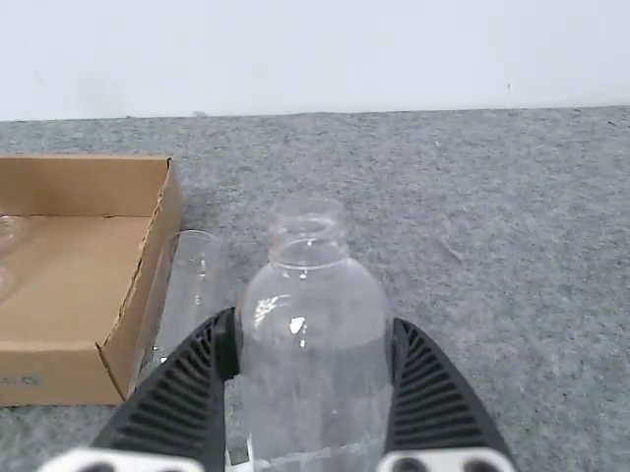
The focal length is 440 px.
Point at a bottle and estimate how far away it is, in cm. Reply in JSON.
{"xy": [313, 349], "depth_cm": 12.2}
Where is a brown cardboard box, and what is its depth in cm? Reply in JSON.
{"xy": [103, 211], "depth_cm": 33.4}
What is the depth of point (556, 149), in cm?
45.6
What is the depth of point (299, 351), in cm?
12.2
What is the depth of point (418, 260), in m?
0.330
